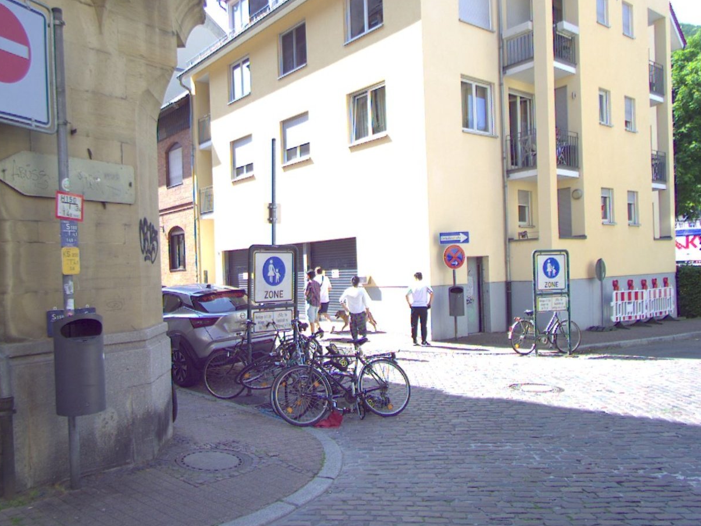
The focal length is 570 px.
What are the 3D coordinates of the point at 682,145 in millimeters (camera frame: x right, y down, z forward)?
(23300, -8005, 44395)

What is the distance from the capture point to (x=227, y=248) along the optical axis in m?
21.8

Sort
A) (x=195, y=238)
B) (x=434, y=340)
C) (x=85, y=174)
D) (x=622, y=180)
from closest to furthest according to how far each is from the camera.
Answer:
(x=85, y=174), (x=434, y=340), (x=622, y=180), (x=195, y=238)

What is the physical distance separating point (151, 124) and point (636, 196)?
17582mm

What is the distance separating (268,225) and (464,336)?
8.05 metres

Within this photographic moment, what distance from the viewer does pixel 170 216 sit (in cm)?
2492

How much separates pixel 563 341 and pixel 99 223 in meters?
11.2

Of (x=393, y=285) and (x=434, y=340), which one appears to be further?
(x=393, y=285)

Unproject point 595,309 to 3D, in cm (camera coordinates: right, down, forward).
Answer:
(694, 131, 1744)

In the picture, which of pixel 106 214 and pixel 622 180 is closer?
pixel 106 214

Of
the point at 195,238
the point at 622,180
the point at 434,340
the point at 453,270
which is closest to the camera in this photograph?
the point at 434,340

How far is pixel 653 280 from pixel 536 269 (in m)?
8.91

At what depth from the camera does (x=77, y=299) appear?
4.44 meters

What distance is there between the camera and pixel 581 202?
17019 millimetres

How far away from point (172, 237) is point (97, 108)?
21853mm

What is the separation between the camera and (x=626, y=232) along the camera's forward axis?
18.9m

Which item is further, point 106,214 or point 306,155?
point 306,155

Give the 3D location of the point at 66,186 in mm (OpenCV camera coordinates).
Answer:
(-2218, -574, 4235)

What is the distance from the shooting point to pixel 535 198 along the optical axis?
1591 cm

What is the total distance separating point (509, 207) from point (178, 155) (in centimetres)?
1423

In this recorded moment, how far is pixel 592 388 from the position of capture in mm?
7878

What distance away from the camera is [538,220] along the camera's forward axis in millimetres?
15856

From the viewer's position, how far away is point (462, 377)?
29.0ft
